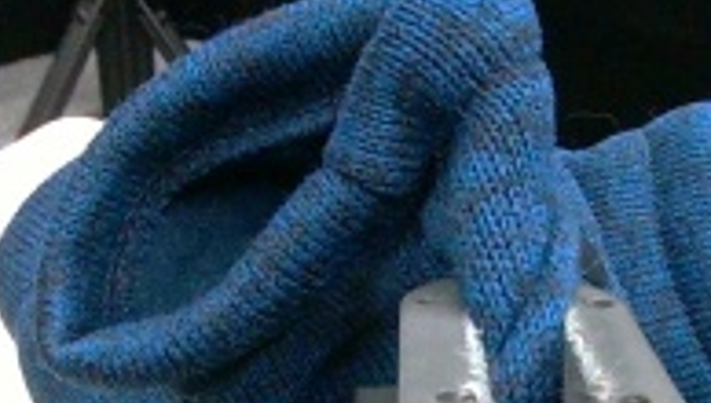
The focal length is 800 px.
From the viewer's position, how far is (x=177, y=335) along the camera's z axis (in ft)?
0.359

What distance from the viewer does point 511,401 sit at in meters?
0.089

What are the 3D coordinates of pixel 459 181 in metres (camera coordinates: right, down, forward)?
(0.013, -0.002, 0.101)

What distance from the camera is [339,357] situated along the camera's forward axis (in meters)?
0.119

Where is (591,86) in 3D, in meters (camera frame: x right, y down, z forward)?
(0.381, -0.184, 1.274)

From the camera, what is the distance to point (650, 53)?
3.927 ft

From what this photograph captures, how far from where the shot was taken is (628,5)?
3.887 ft

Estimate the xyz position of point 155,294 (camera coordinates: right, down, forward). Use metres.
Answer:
(-0.034, 0.016, 0.140)

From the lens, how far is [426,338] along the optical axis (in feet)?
0.298

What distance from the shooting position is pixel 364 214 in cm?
10.7

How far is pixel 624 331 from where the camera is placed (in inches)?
3.53

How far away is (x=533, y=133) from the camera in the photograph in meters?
0.102

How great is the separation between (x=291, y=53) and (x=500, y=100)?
0.108 feet

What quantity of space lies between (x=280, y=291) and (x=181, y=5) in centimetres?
151.3
